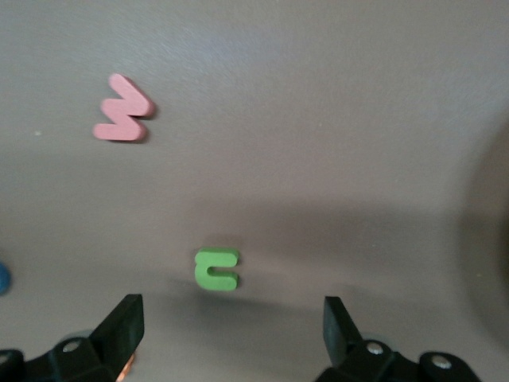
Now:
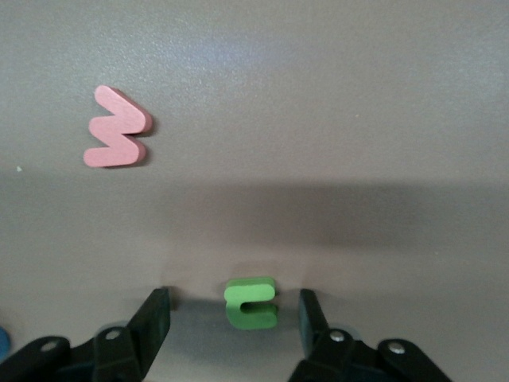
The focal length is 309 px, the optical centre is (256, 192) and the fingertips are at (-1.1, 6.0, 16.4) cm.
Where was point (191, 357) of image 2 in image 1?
[161, 310]
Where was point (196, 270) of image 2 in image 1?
[175, 236]
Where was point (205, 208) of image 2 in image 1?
[188, 185]
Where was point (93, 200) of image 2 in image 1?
[96, 166]
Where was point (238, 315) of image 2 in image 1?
[204, 276]
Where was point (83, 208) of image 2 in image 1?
[87, 172]
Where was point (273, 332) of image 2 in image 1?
[232, 295]
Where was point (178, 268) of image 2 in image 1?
[160, 232]
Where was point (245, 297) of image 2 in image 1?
[212, 262]
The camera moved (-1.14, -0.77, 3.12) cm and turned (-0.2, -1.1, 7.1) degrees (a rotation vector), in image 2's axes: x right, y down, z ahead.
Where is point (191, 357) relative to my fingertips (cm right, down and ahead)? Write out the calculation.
In image 1: (161, 310)
Lens distortion: small
Corrected for the turn = (161, 310) rotated by (0.2, 1.1, -7.1) degrees = (183, 319)
Shift in y = 319 − 357 = -38 px
Pixels from centre = 319 − 192 = 127 px
Depth = (focal length × move down − pixels from centre × move ahead) ÷ shift = (309 × (-0.77) − 127 × 3.12) ÷ (-38) = (-237.93 − 396.24) ÷ (-38) = -634.17 ÷ (-38) = 16.7 cm
Right of the camera = (x − centre x) × depth ÷ focal length = (191 − 256) × 16.7 ÷ 309 = -3.5 cm
Down from the camera = (y − centre y) × depth ÷ focal length = (357 − 192) × 16.7 ÷ 309 = 8.9 cm
From the fingertips = (right, down, depth) − fingertips = (-3.5, 8.9, 16.7) − (-1.1, 6.0, 16.4) = (-2.4, 2.9, 0.3) cm
If I closed now, would that point be between the fingertips? no
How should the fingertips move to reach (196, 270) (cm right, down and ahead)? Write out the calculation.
In image 1: (175, 236)
Lens distortion: small
Corrected for the turn = (175, 236) rotated by (0.2, 1.1, -7.1) degrees = (187, 244)
Shift in y = 244 − 270 = -26 px
Pixels from centre = 244 − 192 = 52 px
Depth = (focal length × move down − pixels from centre × move ahead) ÷ shift = (309 × (-0.77) − 52 × 3.12) ÷ (-26) = (-237.93 − 162.24) ÷ (-26) = -400.17 ÷ (-26) = 15.4 cm
Right of the camera = (x − centre x) × depth ÷ focal length = (196 − 256) × 15.4 ÷ 309 = -3.0 cm
Down from the camera = (y − centre y) × depth ÷ focal length = (270 − 192) × 15.4 ÷ 309 = 3.9 cm
From the fingertips = (right, down, depth) − fingertips = (-3.0, 3.9, 15.4) − (-1.1, 6.0, 16.4) = (-1.9, -2.1, -1.0) cm
If I closed now, would that point be between the fingertips? no
